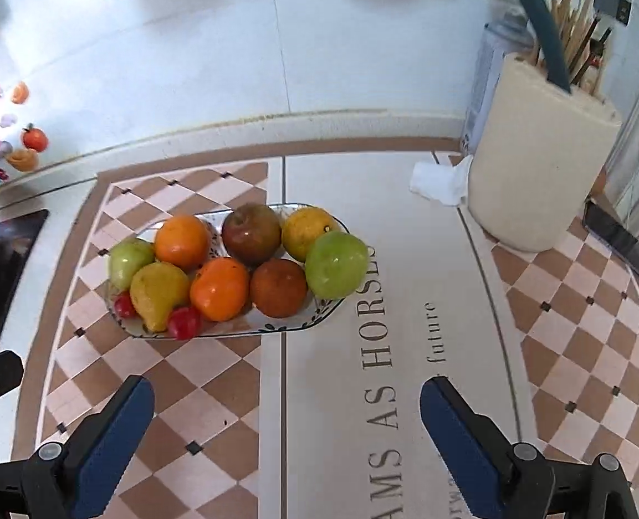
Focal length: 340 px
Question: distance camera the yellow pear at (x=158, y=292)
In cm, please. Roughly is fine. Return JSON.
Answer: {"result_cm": 29}

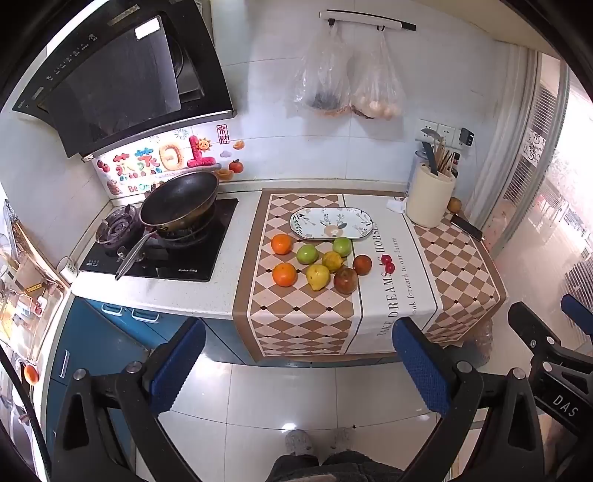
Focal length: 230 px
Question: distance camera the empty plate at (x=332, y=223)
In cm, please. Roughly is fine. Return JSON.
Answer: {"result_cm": 76}

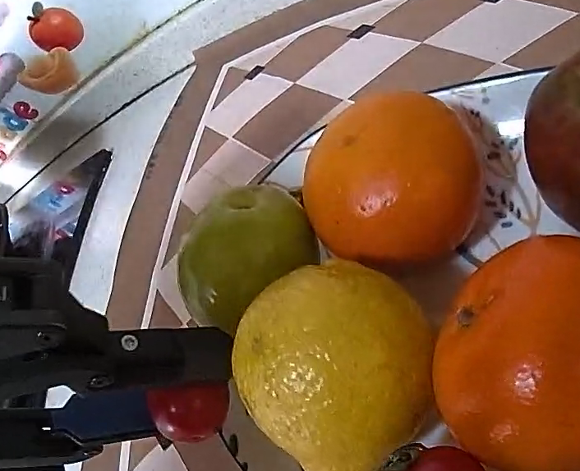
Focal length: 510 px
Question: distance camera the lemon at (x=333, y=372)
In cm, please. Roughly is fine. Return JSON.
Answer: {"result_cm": 12}

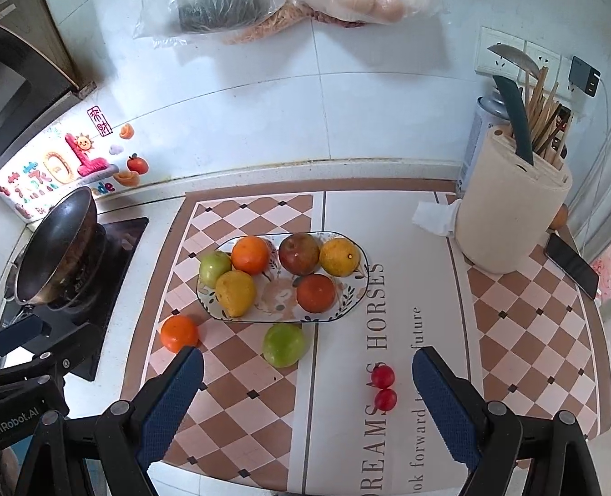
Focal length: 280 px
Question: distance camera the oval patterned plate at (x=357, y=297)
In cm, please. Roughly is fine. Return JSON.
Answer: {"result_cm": 39}

